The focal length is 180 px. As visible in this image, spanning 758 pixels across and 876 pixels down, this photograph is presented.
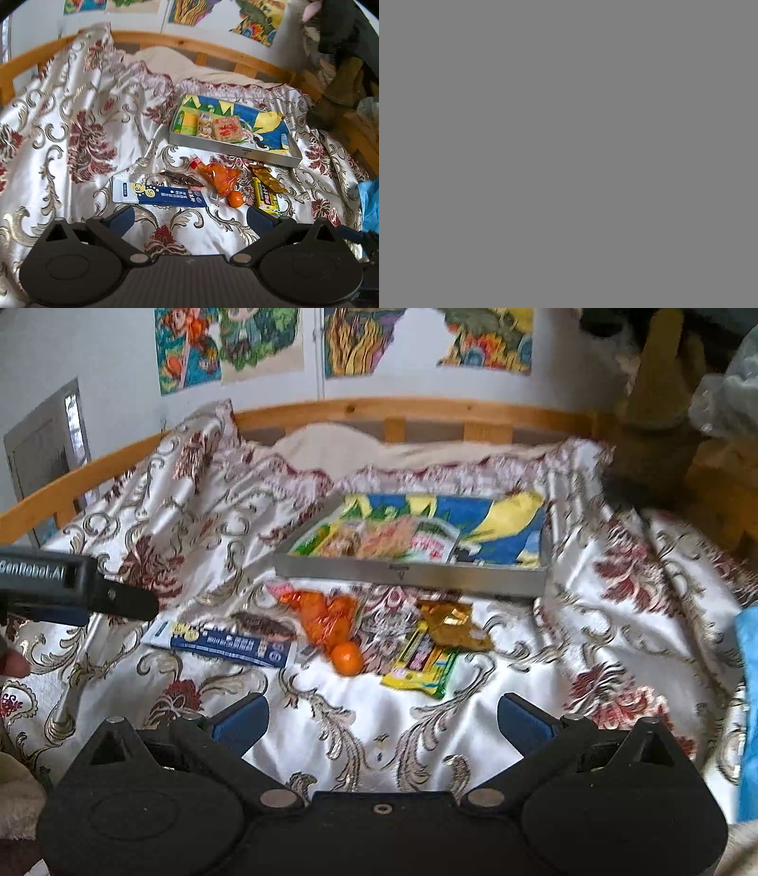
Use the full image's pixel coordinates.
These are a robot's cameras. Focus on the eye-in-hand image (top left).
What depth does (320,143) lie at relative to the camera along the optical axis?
490 millimetres

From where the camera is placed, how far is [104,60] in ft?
1.574

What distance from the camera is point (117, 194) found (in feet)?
0.823

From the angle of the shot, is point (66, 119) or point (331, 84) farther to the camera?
point (331, 84)

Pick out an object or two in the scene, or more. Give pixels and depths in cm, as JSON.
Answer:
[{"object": "yellow-green bar", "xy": [265, 197], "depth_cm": 34.8}, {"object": "orange cellophane bag", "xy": [219, 177], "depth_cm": 32.8}, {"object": "dark brown wrapped stick", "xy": [182, 178], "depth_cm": 33.9}, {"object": "grey tray", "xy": [237, 149], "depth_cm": 39.9}, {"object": "gold wrapper", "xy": [266, 176], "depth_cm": 38.5}, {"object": "small orange fruit", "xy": [235, 199], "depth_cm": 32.9}]

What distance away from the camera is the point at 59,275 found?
39 mm

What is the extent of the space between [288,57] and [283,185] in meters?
0.779

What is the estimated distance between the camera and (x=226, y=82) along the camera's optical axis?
678 mm

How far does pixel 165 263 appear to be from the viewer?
0.057m

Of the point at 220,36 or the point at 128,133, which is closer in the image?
the point at 128,133

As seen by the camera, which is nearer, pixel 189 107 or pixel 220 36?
pixel 189 107

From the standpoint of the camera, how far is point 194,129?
472 millimetres

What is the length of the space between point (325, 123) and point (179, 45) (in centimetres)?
67.4

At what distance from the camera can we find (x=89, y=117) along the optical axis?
1.211 feet

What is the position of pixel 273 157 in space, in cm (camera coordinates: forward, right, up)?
(40.7, 20.8, 1.7)

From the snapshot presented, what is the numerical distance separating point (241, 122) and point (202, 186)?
252mm

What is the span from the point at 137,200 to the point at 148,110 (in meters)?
0.321

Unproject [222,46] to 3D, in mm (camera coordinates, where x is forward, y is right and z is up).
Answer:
(652, 141, 532)
